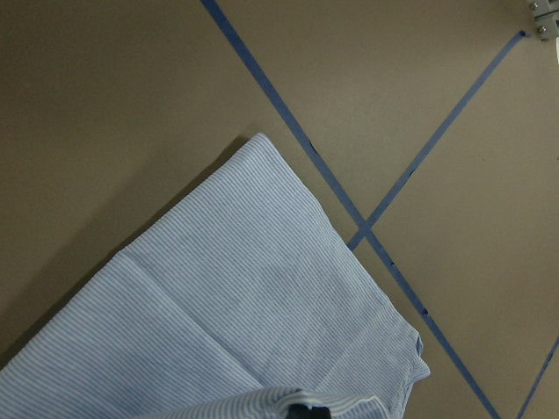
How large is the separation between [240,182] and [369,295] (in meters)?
0.172

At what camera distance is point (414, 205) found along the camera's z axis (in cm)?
42.2

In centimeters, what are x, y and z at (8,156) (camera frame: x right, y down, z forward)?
(-16.1, -3.1, 24.2)

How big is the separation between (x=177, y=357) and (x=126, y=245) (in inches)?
3.38

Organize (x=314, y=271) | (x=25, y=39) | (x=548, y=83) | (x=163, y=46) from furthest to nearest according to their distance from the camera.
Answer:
(x=548, y=83), (x=314, y=271), (x=163, y=46), (x=25, y=39)

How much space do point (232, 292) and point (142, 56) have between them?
179mm

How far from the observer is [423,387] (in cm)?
43.9

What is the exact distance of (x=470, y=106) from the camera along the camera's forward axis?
464 mm

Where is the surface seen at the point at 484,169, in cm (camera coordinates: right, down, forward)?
(24.2, -4.7, 48.2)

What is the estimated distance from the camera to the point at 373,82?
38.9 centimetres

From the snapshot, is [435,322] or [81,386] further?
[435,322]

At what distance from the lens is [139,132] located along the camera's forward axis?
0.281m

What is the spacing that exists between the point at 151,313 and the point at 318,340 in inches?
6.29

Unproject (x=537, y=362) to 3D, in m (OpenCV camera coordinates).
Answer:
(0.362, 0.215, 0.569)

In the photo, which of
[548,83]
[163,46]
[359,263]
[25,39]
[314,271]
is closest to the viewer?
[25,39]

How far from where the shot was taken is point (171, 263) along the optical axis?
0.925 feet

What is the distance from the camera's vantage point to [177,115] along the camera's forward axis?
11.58 inches

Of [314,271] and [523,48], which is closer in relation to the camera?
[314,271]

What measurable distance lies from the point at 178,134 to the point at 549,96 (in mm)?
522

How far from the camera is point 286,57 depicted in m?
0.337

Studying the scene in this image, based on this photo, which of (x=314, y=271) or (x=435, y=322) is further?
(x=435, y=322)

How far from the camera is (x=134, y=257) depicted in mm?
269

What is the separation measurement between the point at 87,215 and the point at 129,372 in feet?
0.347
